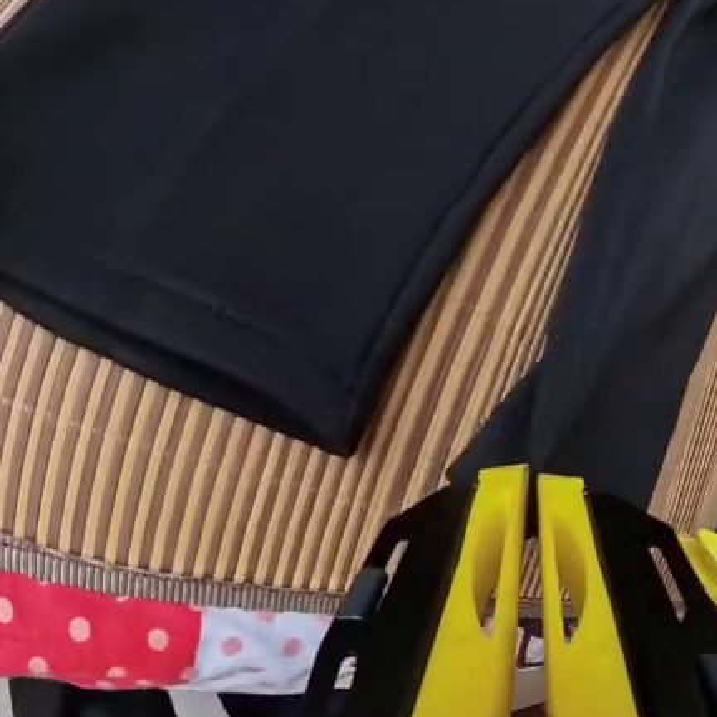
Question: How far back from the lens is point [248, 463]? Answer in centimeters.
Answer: 20.8

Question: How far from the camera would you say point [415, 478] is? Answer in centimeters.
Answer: 24.7

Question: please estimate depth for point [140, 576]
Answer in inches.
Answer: 7.3

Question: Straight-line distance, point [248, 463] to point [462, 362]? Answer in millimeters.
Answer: 122

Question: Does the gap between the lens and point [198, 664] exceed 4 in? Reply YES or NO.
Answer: YES

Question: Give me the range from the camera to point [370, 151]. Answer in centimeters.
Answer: 20.4

